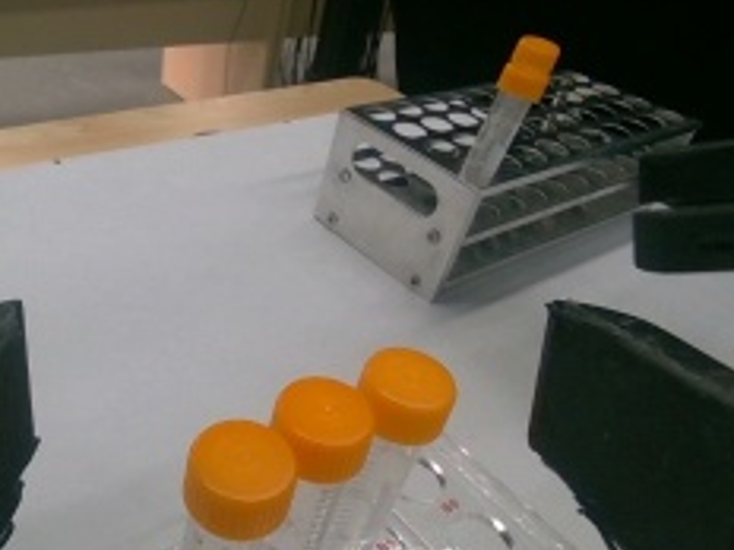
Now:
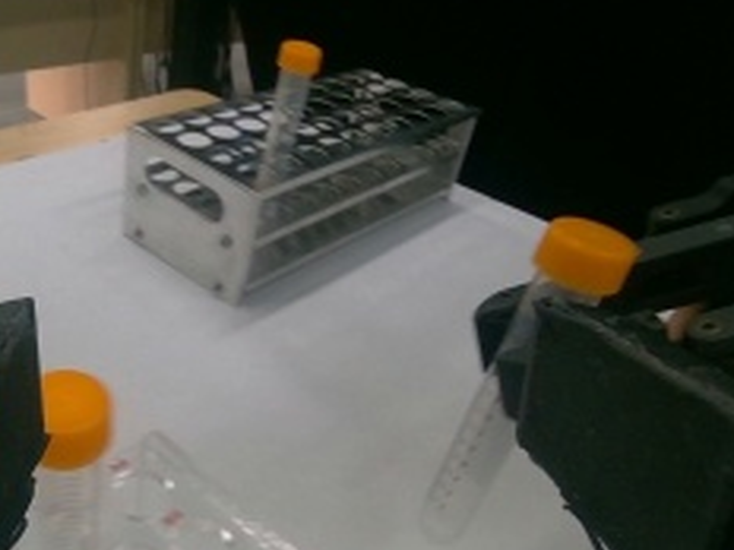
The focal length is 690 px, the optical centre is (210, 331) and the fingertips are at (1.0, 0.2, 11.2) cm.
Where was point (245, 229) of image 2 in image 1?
[458, 225]
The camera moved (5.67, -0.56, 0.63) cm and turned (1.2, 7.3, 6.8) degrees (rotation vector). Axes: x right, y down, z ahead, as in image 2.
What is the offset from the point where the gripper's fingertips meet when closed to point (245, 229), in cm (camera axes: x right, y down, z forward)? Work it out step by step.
Same point in image 1: (458, 225)
Lens distortion: small
With the camera's turn undone = (458, 225) rotated by (-1.2, -7.3, -6.8) degrees = (349, 221)
Parallax in x = 349 - 245 = 104 px
Pixels from centre = 349 - 210 = 139 px
Depth = (focal length * move right - pixels from centre * move ahead) / parallax = (690 * 5.67 - 139 * 0.63) / 104 = (3912.3 - 87.57) / 104 = 3824.73 / 104 = 36.8 cm
Right of the camera = (x - centre x) * depth / focal length = (245 - 210) * 36.8 / 690 = 1.9 cm
Down from the camera = (y - centre y) * depth / focal length = (229 - 331) * 36.8 / 690 = -5.4 cm
Offset = (right, down, depth) - fingertips = (1.9, -5.4, 36.8) - (1.0, 0.2, 11.2) = (0.9, -5.6, 25.6) cm
Between the fingers? no
